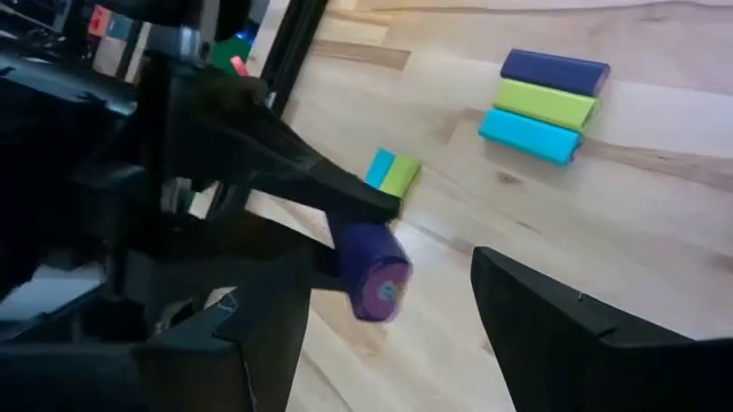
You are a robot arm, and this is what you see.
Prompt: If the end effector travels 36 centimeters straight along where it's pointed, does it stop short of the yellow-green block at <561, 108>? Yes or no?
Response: no

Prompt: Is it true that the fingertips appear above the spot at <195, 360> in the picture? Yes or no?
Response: Yes.

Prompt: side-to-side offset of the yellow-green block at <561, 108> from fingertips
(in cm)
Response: Around 13.2 centimeters to the right.

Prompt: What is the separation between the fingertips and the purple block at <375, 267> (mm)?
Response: Something like 8 millimeters.

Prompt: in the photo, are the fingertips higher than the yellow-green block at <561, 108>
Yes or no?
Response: No.

